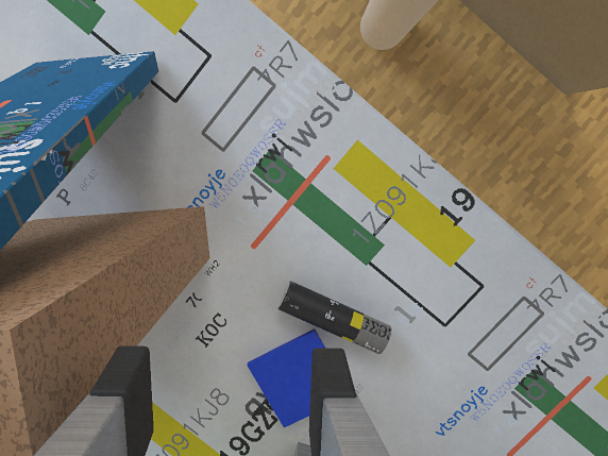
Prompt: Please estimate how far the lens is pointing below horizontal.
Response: 80°.

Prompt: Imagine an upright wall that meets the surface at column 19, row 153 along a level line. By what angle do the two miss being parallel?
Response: 22°.

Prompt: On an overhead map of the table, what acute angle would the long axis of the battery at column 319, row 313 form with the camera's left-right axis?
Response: 25°.

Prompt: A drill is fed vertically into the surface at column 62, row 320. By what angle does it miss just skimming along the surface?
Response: 0°.

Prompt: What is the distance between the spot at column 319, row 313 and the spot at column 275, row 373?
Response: 5 cm.

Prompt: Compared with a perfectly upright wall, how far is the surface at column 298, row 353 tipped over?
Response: 90°.

